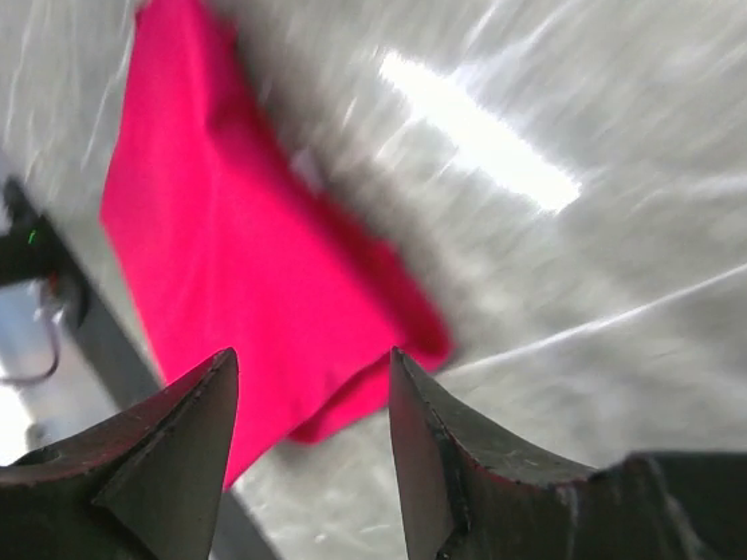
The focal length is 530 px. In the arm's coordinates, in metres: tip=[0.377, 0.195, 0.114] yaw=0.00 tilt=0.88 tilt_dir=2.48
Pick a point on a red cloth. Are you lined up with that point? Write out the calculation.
Red cloth: at (243, 260)
Spot straight below the gripper: (487, 277)
Error right in the image ~ -0.117 m
Error up in the image ~ -0.010 m (measured in the arm's xy plane; from this camera angle, the point appears above the landing spot)
Image right, in the arm's axes = (cos(yaw), sin(yaw)) = (cos(0.00), sin(0.00)) = (1.000, 0.000)
Image up, in the arm's axes = (-sin(yaw), cos(yaw)) = (0.000, 1.000)
Move = error right * image right + error up * image up = -0.117 * (1.000, 0.000) + (-0.010) * (0.000, 1.000) = (-0.117, -0.010) m
New position = tip + move = (0.377, 0.195) + (-0.117, -0.010) = (0.260, 0.185) m
Length of the move = sqrt((-0.117)**2 + (-0.010)**2) = 0.117 m
Lined up (within 0.02 m)? 0.117 >= 0.02, so no
